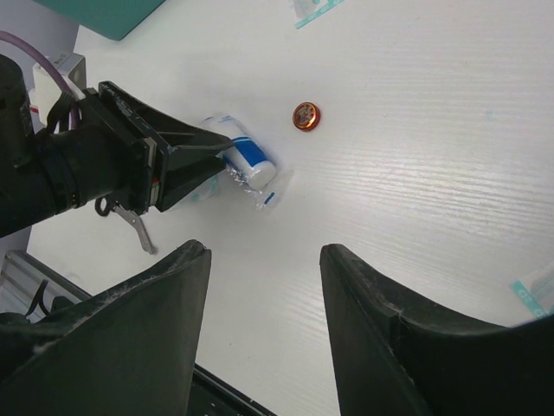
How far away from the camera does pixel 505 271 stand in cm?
25.2

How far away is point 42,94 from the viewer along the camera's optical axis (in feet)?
1.011

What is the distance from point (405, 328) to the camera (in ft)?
0.220

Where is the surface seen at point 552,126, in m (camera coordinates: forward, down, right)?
(0.247, -0.054, 0.182)

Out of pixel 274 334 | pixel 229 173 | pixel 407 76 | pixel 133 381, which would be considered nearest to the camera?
pixel 133 381

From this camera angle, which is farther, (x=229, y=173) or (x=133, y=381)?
(x=229, y=173)

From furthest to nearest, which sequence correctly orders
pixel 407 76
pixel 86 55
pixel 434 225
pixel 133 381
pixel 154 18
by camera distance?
pixel 86 55, pixel 154 18, pixel 407 76, pixel 434 225, pixel 133 381

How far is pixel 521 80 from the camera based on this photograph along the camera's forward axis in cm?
26.0

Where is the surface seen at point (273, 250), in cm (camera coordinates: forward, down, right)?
(35.3, 4.0, -0.4)

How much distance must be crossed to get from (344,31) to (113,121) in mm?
216

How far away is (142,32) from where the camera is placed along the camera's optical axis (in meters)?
0.508

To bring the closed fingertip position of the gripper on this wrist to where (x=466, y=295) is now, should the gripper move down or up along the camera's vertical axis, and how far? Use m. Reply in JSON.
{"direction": "down", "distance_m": 0.044}

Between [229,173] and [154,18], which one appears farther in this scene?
[154,18]

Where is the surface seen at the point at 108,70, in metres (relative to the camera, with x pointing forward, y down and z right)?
(0.542, -0.202, -0.248)

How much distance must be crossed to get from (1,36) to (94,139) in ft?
0.376

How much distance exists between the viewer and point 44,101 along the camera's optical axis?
0.311 metres

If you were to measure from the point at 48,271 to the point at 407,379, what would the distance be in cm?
63.1

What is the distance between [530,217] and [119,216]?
443 millimetres

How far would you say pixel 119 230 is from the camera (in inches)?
19.00

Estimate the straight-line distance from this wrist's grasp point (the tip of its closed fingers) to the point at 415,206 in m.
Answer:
0.179

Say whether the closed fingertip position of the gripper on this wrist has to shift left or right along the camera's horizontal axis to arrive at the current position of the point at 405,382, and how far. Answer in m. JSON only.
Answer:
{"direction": "right", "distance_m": 0.027}

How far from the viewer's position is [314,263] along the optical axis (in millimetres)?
329

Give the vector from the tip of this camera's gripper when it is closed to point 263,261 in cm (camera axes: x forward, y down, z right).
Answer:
(20.8, 3.3, -0.8)

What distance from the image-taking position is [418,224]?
0.286m

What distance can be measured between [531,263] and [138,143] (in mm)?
283

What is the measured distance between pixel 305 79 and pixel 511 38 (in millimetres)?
166

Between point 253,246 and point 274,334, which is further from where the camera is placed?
point 253,246
